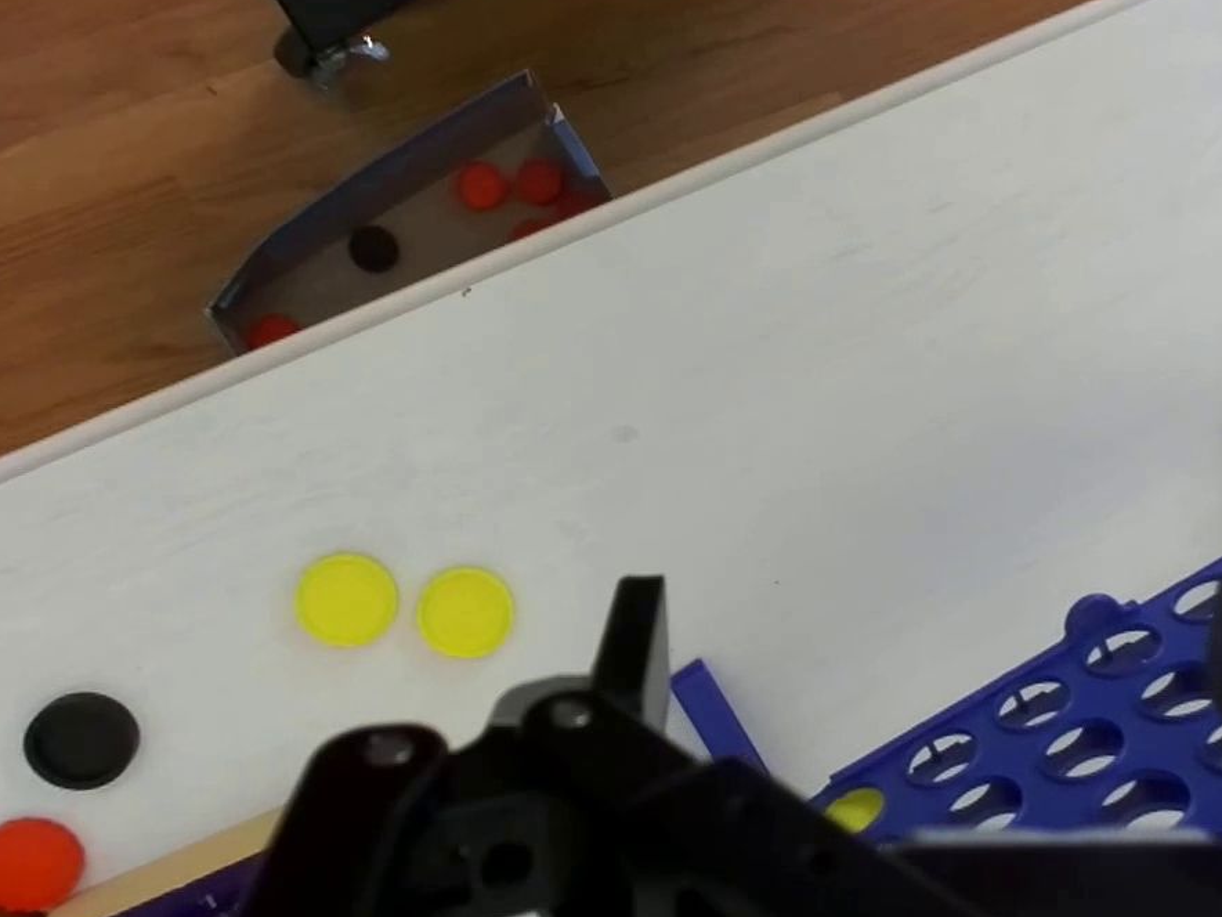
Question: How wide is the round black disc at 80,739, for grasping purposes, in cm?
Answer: 3.5 centimetres.

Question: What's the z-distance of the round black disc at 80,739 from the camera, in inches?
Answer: 13.0 inches.

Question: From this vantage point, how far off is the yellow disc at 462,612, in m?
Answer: 0.346 metres.

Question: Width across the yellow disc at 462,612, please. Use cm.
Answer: 3.2 centimetres.

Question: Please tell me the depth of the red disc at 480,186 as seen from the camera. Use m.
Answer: 0.701 metres.

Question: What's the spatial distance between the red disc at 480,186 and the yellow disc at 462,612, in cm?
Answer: 44.3 centimetres.

